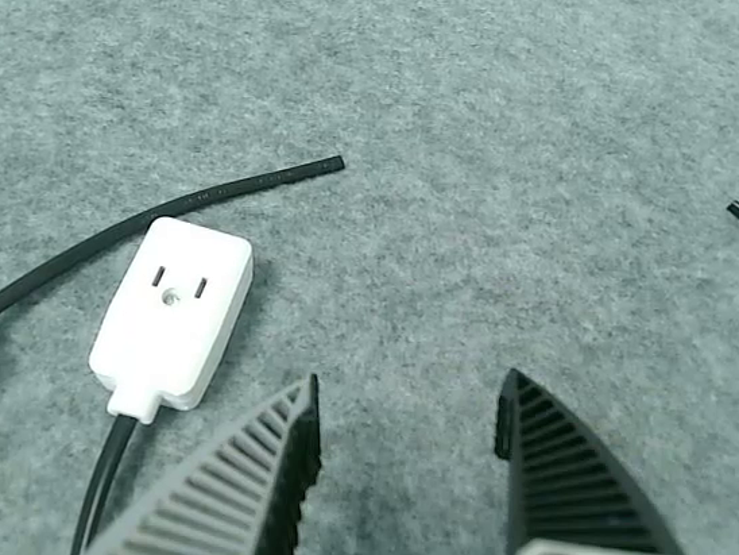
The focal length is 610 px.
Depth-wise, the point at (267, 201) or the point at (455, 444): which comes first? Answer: the point at (455, 444)
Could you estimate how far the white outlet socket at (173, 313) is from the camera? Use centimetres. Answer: approximately 16.1 cm
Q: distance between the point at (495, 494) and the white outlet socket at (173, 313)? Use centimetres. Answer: approximately 10.1 cm
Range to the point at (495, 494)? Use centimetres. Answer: approximately 16.7 cm
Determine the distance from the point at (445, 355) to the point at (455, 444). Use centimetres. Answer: approximately 2.8 cm
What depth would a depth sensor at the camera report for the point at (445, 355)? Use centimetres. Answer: approximately 18.8 cm
